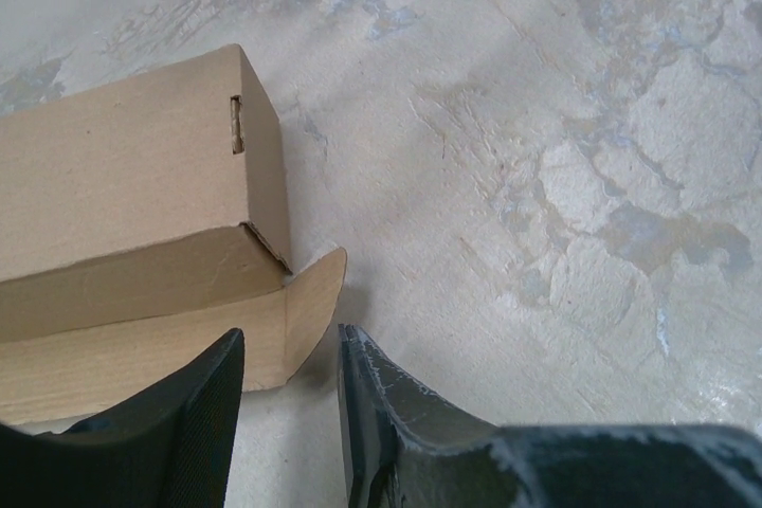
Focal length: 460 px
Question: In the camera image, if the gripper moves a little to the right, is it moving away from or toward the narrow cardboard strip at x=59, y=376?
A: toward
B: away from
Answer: B

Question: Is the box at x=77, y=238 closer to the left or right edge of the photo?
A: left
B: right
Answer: A

